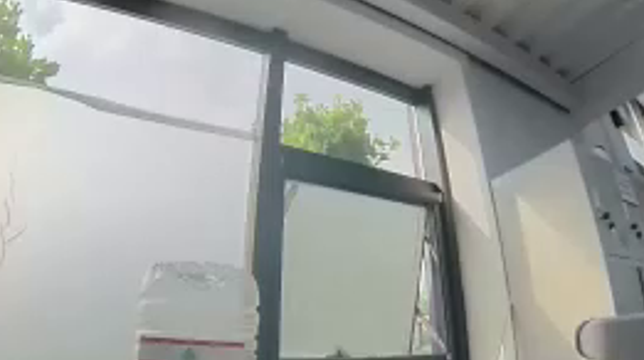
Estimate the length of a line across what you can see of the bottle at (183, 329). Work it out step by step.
True size ≈ 22.1 cm
Edge pixels: (136, 329), (255, 329)
Size in the image = 255 − 136 = 119 px
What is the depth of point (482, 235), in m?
1.562
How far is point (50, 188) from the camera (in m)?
1.083
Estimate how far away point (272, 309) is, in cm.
121.4
